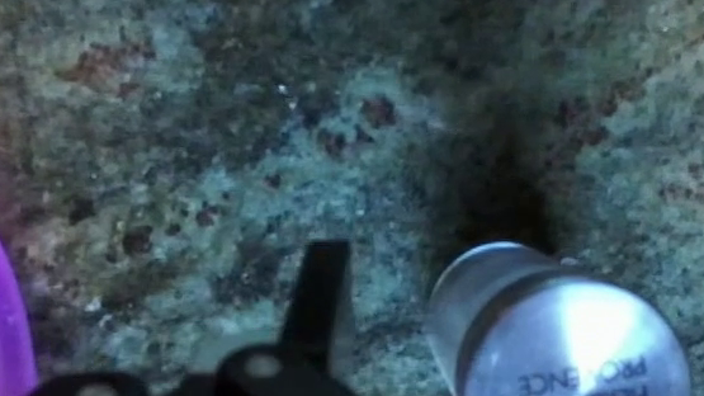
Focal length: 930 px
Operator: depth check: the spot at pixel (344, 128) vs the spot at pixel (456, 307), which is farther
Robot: The spot at pixel (344, 128).
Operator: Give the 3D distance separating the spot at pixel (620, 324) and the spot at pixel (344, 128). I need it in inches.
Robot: ~4.4 inches.
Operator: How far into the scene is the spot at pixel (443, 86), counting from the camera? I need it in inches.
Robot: ~10.2 inches.
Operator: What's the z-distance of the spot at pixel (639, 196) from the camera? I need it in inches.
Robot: ~10.2 inches.
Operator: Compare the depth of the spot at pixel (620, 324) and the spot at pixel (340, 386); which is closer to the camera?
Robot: The spot at pixel (340, 386).
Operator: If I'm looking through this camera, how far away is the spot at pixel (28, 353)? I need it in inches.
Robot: ~9.3 inches.
